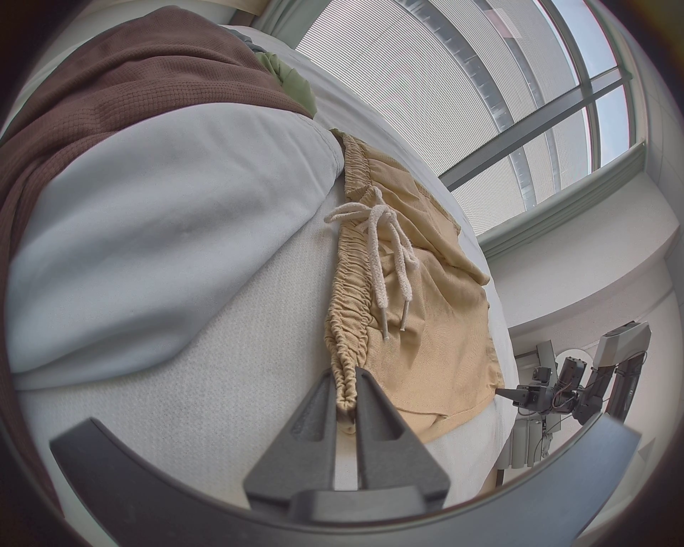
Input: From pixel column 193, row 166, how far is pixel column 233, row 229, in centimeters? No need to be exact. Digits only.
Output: 3
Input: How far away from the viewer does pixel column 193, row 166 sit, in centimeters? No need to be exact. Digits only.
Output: 6
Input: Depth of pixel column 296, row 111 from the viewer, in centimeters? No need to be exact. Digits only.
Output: 13
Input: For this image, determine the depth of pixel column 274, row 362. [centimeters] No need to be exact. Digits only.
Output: 9
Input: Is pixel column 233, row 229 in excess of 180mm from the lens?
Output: No.
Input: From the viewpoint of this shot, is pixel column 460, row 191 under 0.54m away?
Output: No.
